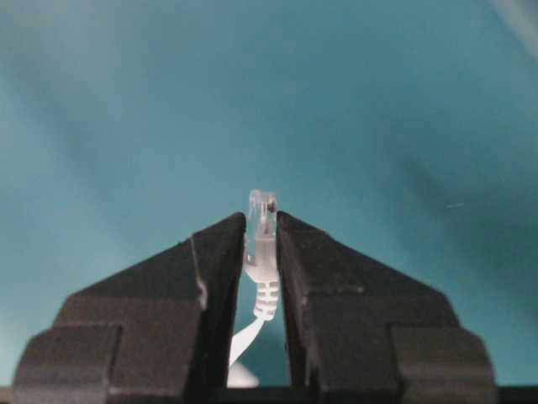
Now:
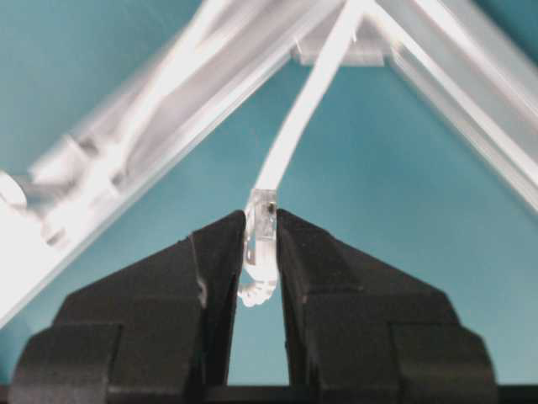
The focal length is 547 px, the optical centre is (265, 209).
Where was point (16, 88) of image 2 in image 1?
out of view
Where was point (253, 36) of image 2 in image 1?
out of view
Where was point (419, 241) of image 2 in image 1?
out of view
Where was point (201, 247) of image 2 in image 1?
on the gripper
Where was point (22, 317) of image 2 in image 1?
out of view
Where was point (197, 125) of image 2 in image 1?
out of view
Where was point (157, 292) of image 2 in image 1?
on the gripper
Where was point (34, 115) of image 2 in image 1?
out of view
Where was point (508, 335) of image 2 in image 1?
out of view
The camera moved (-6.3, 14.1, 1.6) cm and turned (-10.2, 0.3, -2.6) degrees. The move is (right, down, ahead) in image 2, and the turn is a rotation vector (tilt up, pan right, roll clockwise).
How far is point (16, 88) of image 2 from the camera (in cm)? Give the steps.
Same point in image 1: out of view, so can't triangulate
Estimated depth ≈ 24.3 cm
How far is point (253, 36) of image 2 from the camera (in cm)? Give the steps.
Same point in image 1: out of view, so can't triangulate
Estimated depth ≈ 22.0 cm
